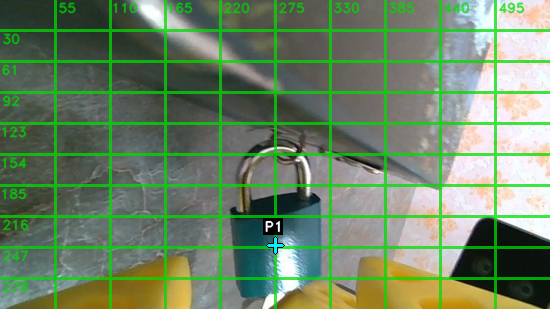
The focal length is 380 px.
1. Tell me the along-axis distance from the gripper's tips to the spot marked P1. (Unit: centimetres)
0.7 centimetres
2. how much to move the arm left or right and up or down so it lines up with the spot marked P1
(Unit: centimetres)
0.1 centimetres right, then 0.3 centimetres up
